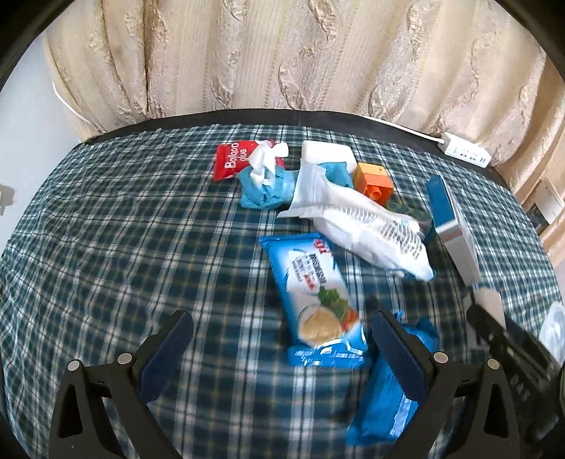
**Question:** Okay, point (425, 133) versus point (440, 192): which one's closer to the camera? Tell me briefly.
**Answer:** In the comparison between point (425, 133) and point (440, 192), the closer to the camera is point (440, 192).

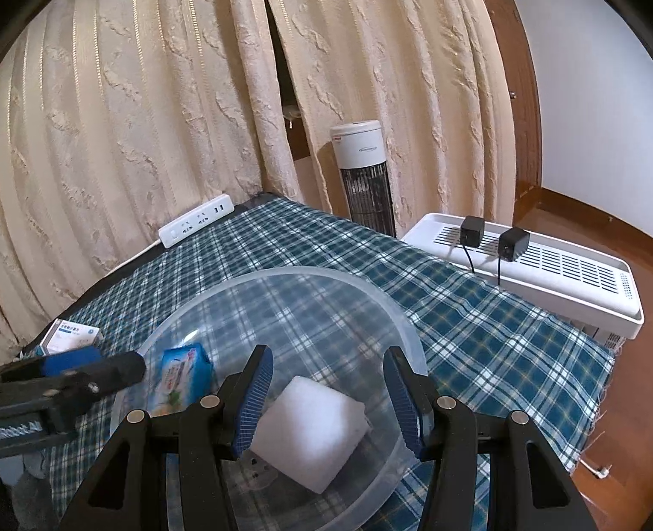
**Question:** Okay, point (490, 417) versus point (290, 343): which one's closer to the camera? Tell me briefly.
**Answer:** In the comparison between point (490, 417) and point (290, 343), the closer to the camera is point (490, 417).

